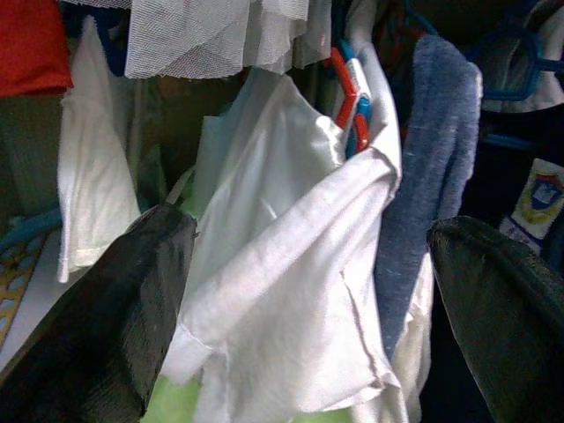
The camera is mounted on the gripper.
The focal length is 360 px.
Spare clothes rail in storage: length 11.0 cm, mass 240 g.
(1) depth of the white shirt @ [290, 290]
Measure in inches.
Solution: About 8.2 inches
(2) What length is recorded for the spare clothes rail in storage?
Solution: The recorded length of the spare clothes rail is 11.0 cm.
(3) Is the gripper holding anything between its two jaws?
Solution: The jaws are spread wide apart, and nothing appears to be clamped between them.
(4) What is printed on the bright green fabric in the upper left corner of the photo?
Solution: The fabric in the upper left corner is red or orange-red rather than green, and no print is visible on it.
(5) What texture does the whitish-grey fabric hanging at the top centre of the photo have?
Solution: It has a fine, mesh-like texture.
